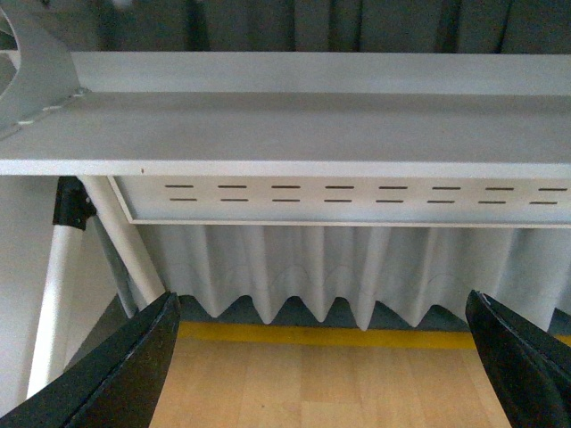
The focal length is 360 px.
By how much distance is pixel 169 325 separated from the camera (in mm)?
90

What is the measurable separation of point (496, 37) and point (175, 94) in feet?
1.64

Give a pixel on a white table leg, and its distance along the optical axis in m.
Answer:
(53,295), 0.496 m

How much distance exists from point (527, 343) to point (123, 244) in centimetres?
62.0

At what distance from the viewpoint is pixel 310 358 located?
0.77m

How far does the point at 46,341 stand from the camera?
0.49 metres

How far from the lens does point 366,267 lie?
0.70 metres

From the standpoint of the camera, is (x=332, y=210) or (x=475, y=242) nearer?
(x=332, y=210)

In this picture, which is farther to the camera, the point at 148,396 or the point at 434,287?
the point at 434,287

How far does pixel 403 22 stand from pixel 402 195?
0.26 metres

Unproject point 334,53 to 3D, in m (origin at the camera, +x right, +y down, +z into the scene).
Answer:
(0.068, -0.230, 0.492)

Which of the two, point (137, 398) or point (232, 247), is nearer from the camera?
point (137, 398)

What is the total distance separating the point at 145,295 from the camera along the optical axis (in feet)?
2.11

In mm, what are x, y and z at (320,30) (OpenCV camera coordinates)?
(54, -284, 534)

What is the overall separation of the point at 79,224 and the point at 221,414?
0.42 meters

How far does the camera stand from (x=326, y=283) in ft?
2.53

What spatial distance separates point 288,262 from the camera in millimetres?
773

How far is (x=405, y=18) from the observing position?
0.53 metres
